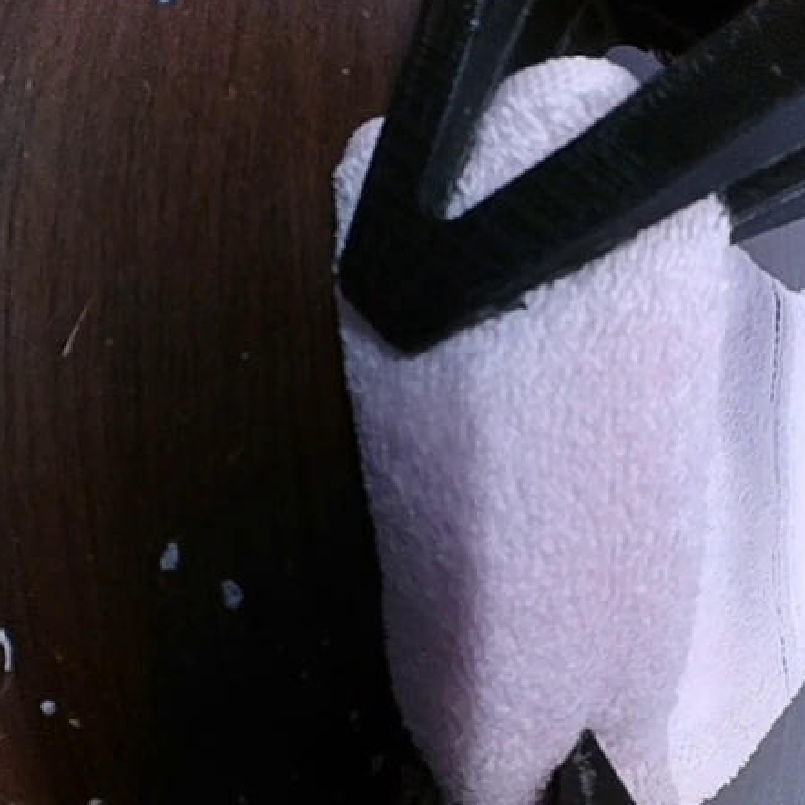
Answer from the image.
Estimate the gripper-frame move that brings the fingertips to the towel @ (x=560, y=490). Measure in centimeters. -> Right by 0.7 cm / up by 5.2 cm / back by 0.2 cm.
